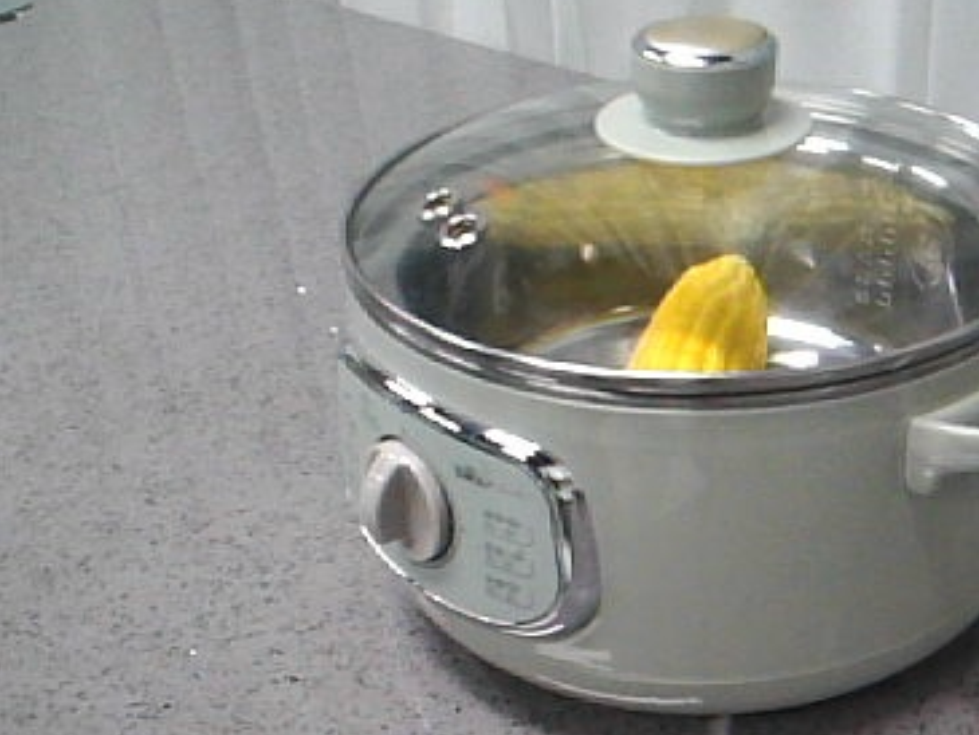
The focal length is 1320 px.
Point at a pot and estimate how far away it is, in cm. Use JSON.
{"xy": [763, 540], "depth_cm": 37.3}
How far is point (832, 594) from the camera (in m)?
0.391
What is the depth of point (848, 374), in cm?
35.4
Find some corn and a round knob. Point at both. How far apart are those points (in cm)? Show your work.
Corn: at (709, 325), depth ≈ 47.5 cm
Round knob: at (403, 502), depth ≈ 40.4 cm
Offset in the image plane ≈ 11.5 cm
Depth offset = 47.5 − 40.4 = 7.1 cm
Distance = √(offset in the image plane² + depth offset²) = √(11.5² + 7.1²) = 13.5 cm
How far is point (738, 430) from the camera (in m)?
0.351
